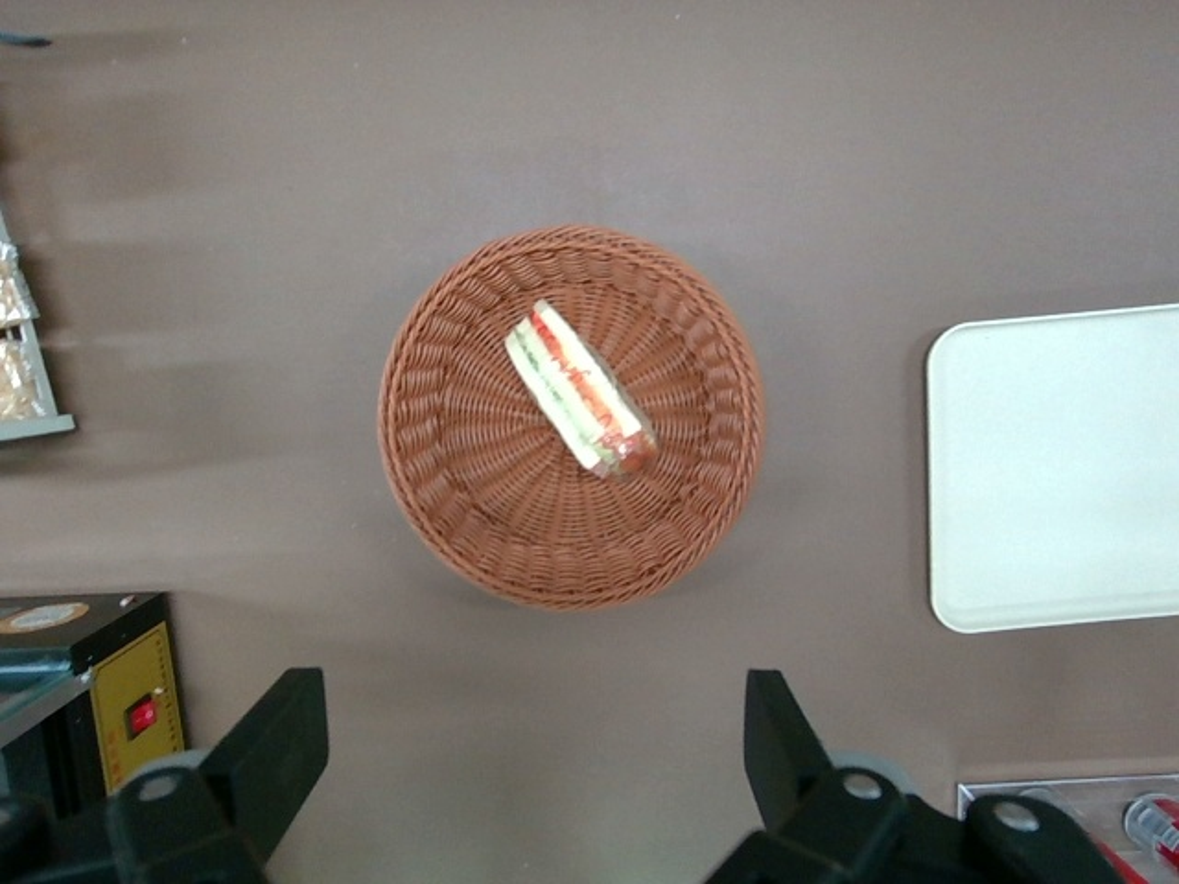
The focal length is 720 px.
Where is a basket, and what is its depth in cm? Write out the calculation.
Pixel: (443, 479)
Edge pixels: (378, 418), (763, 418)
Span in the image = 763 - 378 = 385 px
Physical span: about 29.2 cm
Distance = focal length * physical span / span in the image = 720 * 29.2 / 385 = 54.6 cm
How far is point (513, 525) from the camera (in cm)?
60.0
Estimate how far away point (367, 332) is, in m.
0.59
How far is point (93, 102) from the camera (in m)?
0.56
